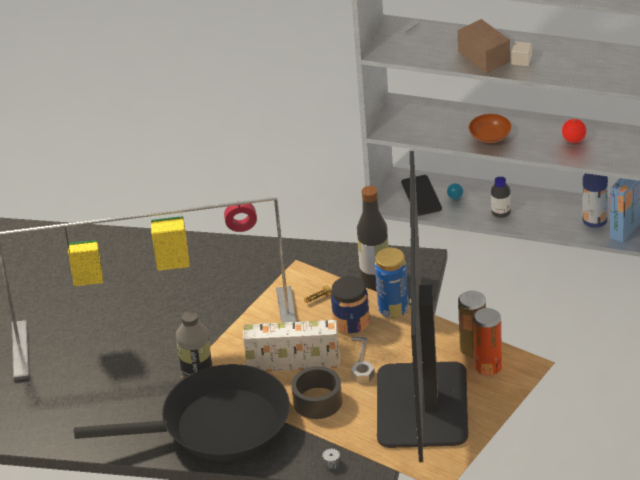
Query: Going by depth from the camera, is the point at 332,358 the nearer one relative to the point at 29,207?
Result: Yep
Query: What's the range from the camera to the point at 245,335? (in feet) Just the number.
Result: 15.5
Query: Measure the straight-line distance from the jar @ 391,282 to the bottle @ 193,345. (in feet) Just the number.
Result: 1.3
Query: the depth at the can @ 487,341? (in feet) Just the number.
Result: 15.3
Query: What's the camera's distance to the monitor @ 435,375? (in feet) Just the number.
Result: 15.1
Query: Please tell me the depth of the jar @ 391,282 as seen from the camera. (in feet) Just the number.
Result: 15.8
